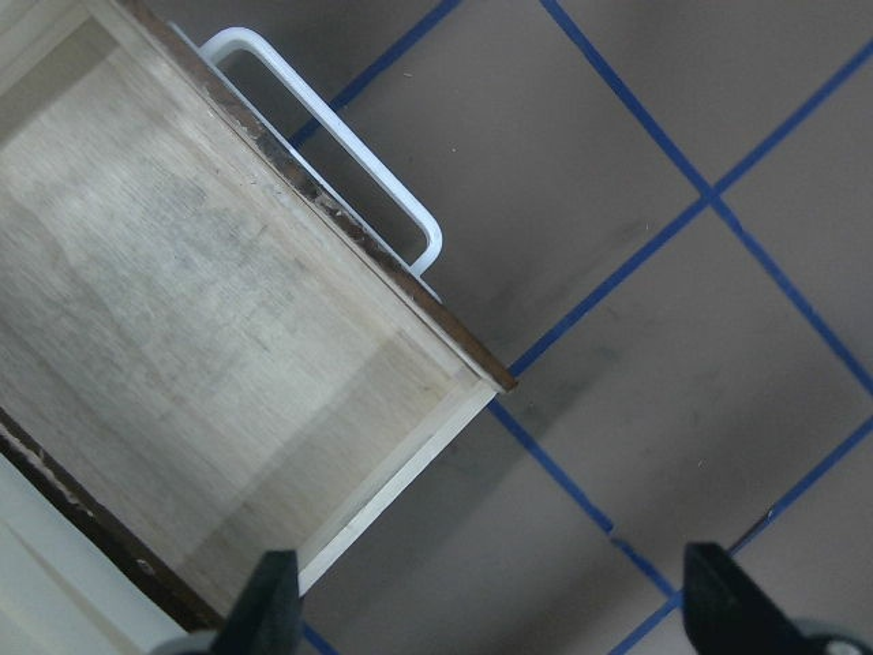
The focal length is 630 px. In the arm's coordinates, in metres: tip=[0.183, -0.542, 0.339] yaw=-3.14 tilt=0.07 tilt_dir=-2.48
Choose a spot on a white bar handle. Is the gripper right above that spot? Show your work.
White bar handle: pixel (232, 40)
Going straight down, the gripper lands at: (443, 412)
Error right in the image ≈ -0.112 m
Error up in the image ≈ 0.207 m
Image right, in the arm's axes = (cos(yaw), sin(yaw)) = (cos(-3.14), sin(-3.14)) = (-1.000, -0.002)
Image up, in the arm's axes = (-sin(yaw), cos(yaw)) = (0.002, -1.000)
Move = error right * image right + error up * image up = -0.112 * (-1.000, -0.002) + 0.207 * (0.002, -1.000) = (0.112, -0.207) m
New position = tip + move = (0.183, -0.542) + (0.112, -0.207) = (0.295, -0.749) m
Length of the move = sqrt(0.112^2 + (-0.207)^2) = 0.235 m
Lined up (within 0.02 m)? 0.235 >= 0.02, so no
